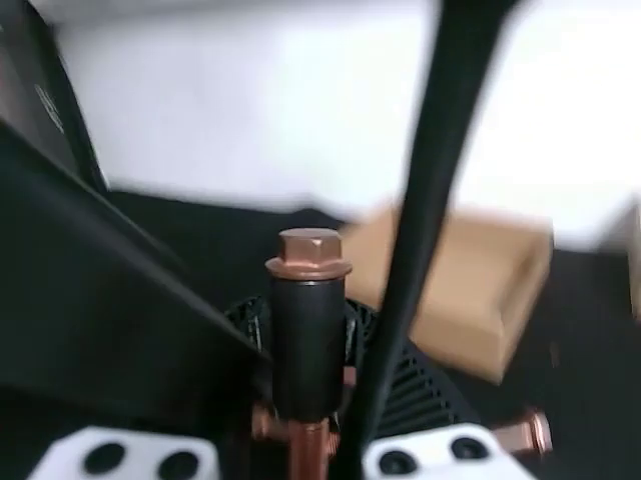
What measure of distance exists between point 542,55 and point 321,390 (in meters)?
0.392

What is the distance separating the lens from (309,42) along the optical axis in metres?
0.480

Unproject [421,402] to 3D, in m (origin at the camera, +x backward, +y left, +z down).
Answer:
(-0.088, -0.017, 0.032)

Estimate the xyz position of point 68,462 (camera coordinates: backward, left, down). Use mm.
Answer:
(-64, 37, 31)

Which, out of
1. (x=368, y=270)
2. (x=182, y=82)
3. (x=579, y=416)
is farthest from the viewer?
(x=182, y=82)

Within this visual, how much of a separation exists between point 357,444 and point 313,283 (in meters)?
0.035

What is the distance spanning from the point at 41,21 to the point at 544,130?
27.15 inches

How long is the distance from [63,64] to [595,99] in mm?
694

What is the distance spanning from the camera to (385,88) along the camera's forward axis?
0.466 m

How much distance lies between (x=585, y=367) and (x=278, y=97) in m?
0.409

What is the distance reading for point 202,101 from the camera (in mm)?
577

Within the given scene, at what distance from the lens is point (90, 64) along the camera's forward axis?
638 mm

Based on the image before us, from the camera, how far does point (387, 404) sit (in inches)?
3.45

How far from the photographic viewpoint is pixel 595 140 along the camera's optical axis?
403 millimetres

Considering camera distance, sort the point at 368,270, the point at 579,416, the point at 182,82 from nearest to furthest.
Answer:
the point at 579,416, the point at 368,270, the point at 182,82

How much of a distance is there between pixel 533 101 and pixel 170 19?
0.422m

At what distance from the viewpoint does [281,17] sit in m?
0.482

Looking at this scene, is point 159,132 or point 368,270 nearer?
point 368,270

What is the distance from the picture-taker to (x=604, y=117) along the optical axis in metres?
0.393

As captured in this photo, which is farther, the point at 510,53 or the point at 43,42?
the point at 43,42

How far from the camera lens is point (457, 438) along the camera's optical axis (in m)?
0.079

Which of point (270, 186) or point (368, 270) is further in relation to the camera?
point (270, 186)

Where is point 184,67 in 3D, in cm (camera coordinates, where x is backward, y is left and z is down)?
(-56.6, 18.5, -21.6)
